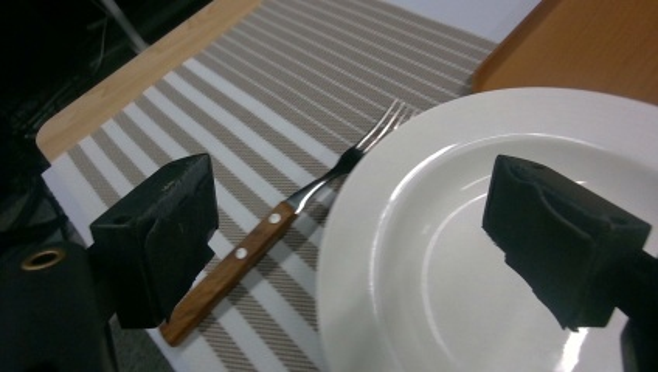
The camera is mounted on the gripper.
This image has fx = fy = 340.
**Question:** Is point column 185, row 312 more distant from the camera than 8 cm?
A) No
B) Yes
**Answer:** B) Yes

